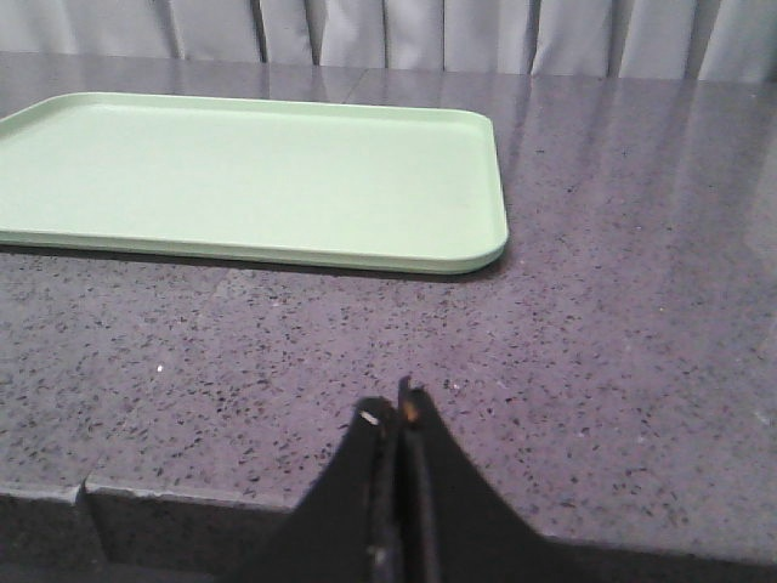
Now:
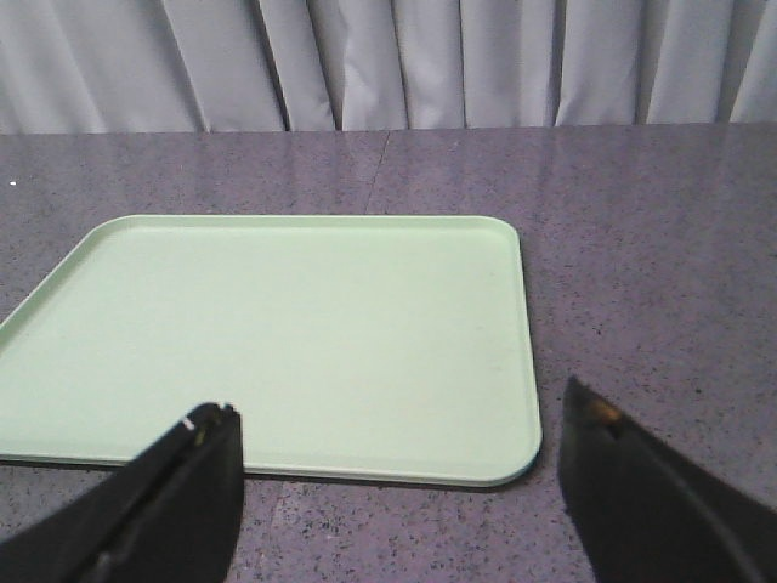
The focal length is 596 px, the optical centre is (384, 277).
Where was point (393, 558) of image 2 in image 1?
[345, 320]
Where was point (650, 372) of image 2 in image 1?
[620, 216]
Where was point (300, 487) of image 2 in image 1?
[248, 272]
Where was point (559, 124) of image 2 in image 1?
[534, 71]
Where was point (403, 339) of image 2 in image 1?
[369, 185]
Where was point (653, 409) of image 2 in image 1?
[623, 238]
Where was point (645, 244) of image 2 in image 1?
[617, 142]
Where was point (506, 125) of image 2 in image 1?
[483, 70]
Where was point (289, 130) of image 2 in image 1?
[266, 61]
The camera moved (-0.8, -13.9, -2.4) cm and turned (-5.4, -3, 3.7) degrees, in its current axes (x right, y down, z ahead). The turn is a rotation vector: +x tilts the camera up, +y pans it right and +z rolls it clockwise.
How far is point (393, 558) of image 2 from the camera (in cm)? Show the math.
Same point in image 1: (345, 320)
Lens distortion: small
Corrected for the turn = (345, 320) rotated by (5.4, 3, -3.7) degrees = (377, 265)
Parallax in y = 265 − 558 = -293 px
Pixels from centre = 265 − 277 = -12 px
Depth = (focal length × move down − pixels from centre × move ahead) / parallax = (596 × (-13.9) − (-12) × (-2.4)) / (-293) = (-8284.4 − 28.8) / (-293) = -8313.2 / (-293) = 28.4 cm
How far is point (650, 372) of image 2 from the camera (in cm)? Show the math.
Same point in image 1: (620, 216)
Lens distortion: small
Corrected for the turn = (620, 216) rotated by (5.4, 3, -3.7) degrees = (654, 140)
Parallax in y = 140 − 372 = -232 px
Pixels from centre = 140 − 277 = -137 px
Depth = (focal length × move down − pixels from centre × move ahead) / parallax = (596 × (-13.9) − (-137) × (-2.4)) / (-232) = (-8284.4 − 328.8) / (-232) = -8613.2 / (-232) = 37.1 cm
